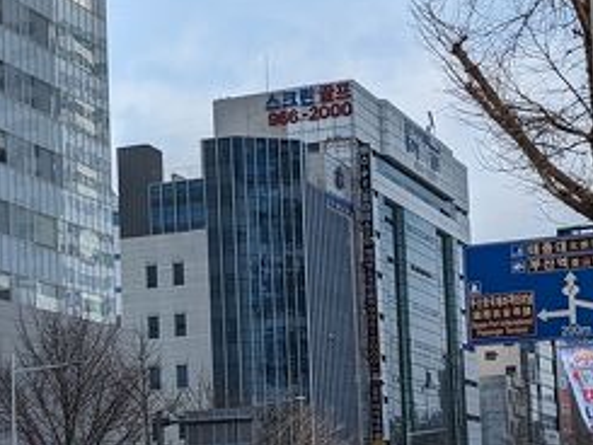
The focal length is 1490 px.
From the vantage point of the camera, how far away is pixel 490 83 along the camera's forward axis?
19446 mm

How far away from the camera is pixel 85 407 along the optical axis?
5766cm

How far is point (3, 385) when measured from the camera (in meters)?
59.8

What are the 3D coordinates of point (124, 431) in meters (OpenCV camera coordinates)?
(-7.07, 8.62, 60.82)

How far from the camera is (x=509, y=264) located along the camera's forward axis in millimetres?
19341

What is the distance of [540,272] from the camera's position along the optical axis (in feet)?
63.6

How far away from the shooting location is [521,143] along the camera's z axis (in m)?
19.0

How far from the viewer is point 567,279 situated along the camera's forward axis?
19.3 meters

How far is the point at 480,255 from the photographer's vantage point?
19.1 m

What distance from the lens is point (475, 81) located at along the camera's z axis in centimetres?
1880

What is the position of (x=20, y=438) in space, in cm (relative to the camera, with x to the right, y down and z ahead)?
(-1153, 904, 6139)

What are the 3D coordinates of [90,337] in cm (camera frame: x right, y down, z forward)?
(-863, 481, 6209)
